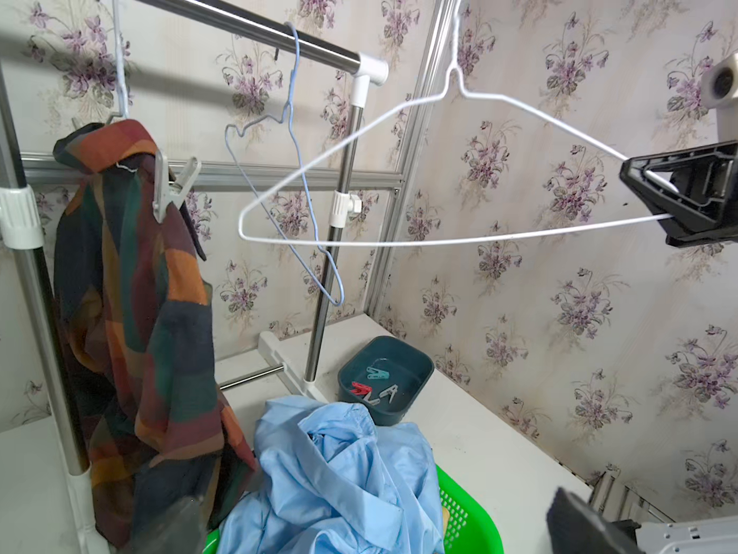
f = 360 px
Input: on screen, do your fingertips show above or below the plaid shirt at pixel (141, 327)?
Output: below
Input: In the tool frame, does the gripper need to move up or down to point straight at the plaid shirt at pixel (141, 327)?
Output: down
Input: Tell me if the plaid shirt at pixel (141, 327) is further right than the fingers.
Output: no
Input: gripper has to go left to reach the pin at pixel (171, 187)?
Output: yes
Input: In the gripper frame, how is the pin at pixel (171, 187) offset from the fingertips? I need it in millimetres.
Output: left by 176, up by 40 and forward by 252
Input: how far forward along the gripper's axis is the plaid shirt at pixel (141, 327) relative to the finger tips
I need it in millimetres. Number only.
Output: 225
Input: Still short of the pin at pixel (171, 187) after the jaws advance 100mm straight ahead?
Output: yes
